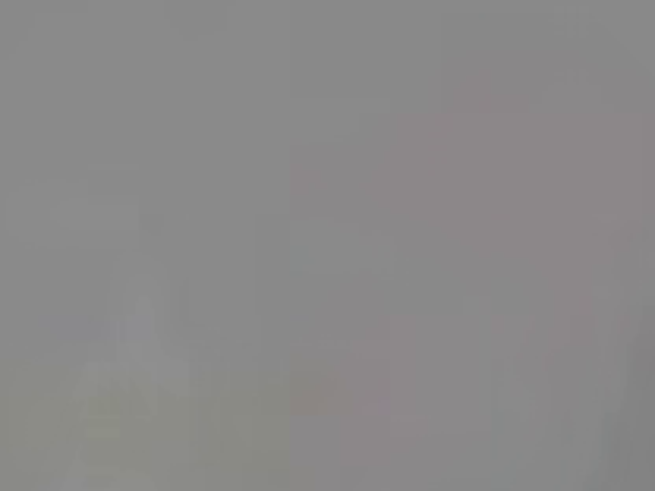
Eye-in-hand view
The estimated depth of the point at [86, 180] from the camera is 54.8 cm.
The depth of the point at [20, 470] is 53.6 cm.
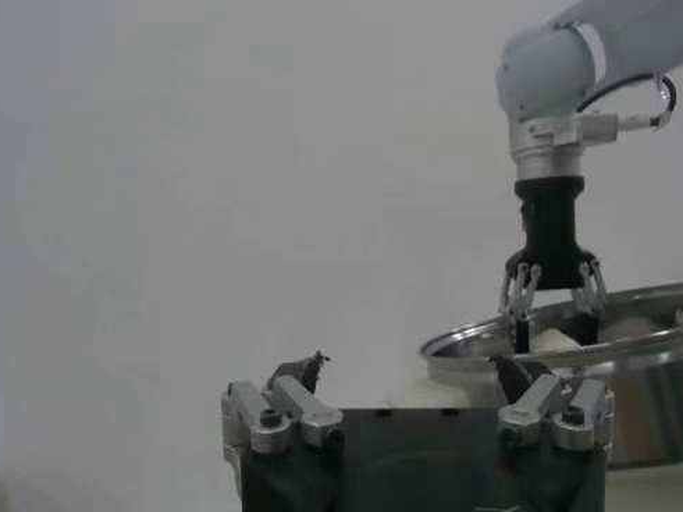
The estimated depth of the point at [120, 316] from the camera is 70.8 cm.
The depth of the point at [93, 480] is 70.5 cm.
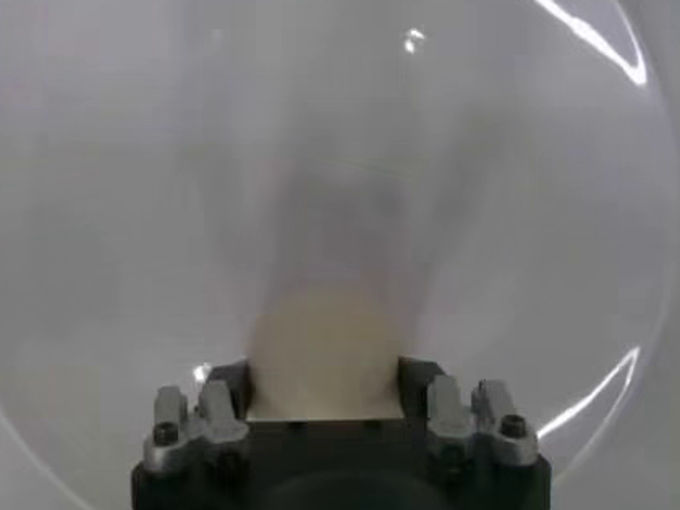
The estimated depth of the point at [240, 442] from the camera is 14.5 cm.
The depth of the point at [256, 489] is 13.2 cm.
